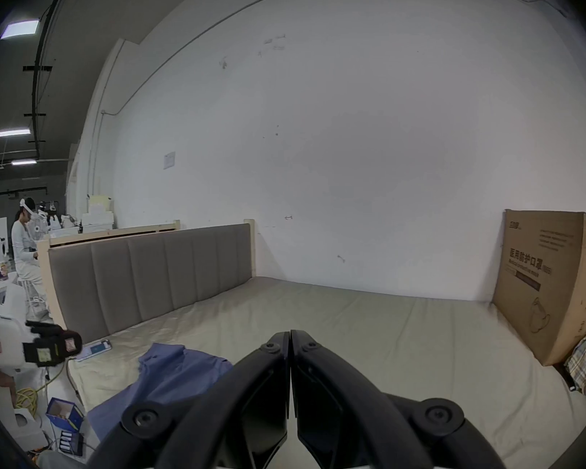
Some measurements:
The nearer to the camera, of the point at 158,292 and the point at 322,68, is the point at 158,292.
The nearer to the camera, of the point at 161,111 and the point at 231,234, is the point at 231,234.
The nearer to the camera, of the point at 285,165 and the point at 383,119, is the point at 383,119.
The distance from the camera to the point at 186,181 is 167.5 centimeters.
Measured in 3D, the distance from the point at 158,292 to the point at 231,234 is 53.8 centimeters.
